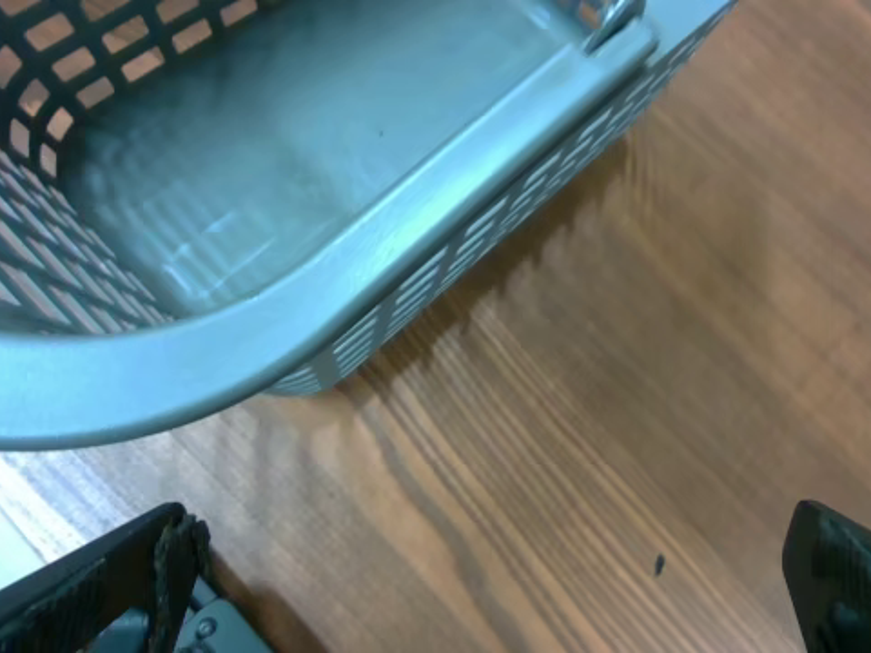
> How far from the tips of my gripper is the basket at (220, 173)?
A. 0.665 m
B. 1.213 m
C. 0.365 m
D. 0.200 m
C. 0.365 m
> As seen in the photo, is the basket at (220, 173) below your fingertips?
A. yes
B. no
B. no
